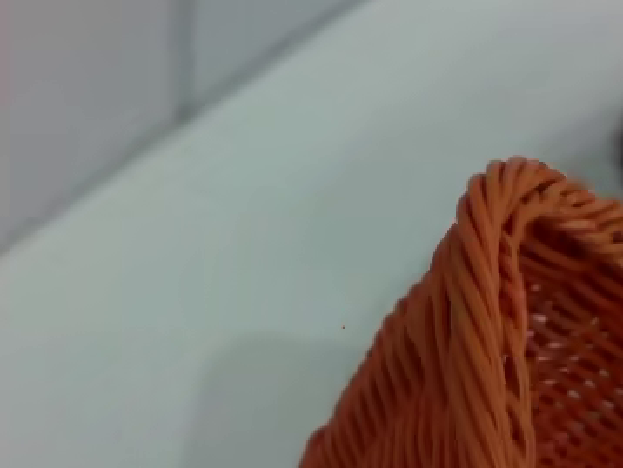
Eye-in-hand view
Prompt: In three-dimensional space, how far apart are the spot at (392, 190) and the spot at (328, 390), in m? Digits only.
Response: 0.124

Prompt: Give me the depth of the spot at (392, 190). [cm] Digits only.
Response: 56.2

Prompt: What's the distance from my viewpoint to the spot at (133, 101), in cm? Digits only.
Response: 52.7

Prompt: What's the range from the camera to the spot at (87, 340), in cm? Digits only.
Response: 49.8

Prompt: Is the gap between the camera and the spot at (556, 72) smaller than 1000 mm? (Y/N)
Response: Y

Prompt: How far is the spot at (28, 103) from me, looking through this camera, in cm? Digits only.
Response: 46.9

